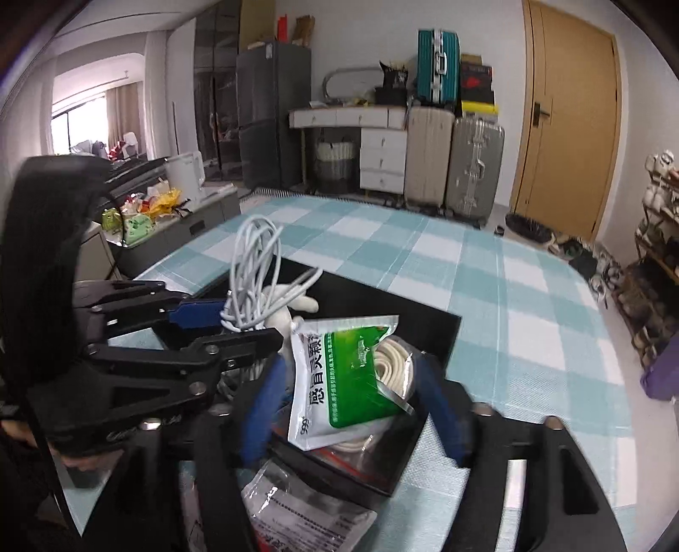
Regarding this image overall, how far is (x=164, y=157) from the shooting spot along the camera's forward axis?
1375mm

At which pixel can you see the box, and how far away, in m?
(382, 297), 0.174 m

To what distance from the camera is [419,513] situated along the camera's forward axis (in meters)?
0.116

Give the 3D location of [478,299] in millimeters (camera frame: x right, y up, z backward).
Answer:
(153, -6, -288)

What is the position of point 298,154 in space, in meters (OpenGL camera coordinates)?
(-0.476, 1.257, -2.081)

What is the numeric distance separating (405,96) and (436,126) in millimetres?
325

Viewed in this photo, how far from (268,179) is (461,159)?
165.4 centimetres

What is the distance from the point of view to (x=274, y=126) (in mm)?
1792

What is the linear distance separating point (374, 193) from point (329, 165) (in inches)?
16.67

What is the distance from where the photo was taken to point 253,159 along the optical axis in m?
2.081

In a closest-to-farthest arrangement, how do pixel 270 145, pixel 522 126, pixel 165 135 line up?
1. pixel 522 126
2. pixel 270 145
3. pixel 165 135

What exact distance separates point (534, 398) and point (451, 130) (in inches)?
67.68

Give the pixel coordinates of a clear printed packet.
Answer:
[296,510]

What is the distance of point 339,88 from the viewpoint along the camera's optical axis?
172.7 centimetres

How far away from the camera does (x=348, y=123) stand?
5.264 ft

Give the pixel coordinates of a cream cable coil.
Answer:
(394, 361)

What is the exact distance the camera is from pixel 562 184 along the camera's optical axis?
1.474 meters

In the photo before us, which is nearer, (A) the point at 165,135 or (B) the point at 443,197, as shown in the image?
(B) the point at 443,197

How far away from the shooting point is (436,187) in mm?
1640

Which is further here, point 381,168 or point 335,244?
point 381,168
